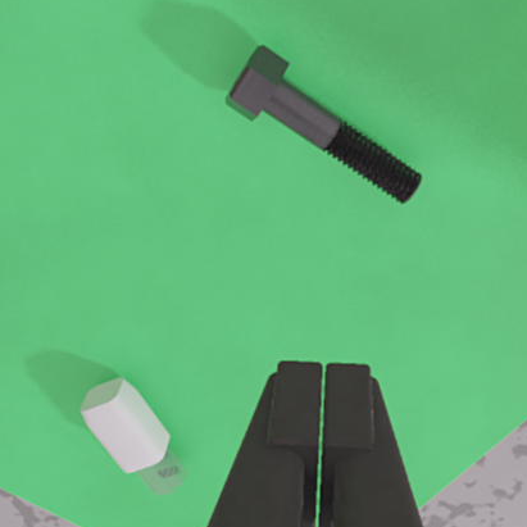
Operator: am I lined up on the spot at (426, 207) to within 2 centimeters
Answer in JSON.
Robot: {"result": false}
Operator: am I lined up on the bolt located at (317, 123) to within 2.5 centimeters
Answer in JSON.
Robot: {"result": true}
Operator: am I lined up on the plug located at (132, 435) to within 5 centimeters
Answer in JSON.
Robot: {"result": false}
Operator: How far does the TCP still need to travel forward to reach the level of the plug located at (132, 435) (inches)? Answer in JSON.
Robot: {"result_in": 3.7}
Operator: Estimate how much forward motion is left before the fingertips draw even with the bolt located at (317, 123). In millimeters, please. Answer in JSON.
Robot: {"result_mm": 97}
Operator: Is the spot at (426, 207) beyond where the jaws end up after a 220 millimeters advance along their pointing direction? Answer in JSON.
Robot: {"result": false}
